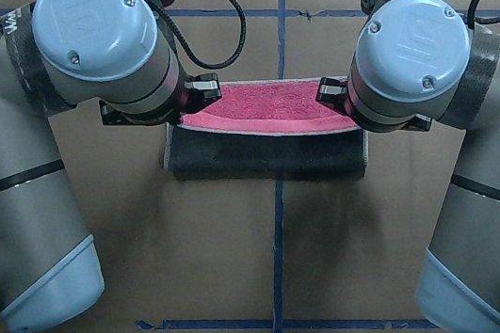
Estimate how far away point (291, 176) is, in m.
0.817
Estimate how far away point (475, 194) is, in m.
0.483
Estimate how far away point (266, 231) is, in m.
0.790
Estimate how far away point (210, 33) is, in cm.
89.0
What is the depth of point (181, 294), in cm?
76.6
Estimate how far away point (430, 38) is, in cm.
46.1
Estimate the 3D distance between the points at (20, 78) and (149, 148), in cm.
37.7
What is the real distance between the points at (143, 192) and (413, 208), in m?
0.332
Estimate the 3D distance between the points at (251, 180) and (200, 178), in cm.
6.4
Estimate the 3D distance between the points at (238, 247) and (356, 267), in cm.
14.2
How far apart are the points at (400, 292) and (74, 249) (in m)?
0.425
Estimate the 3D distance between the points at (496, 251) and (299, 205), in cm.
35.8
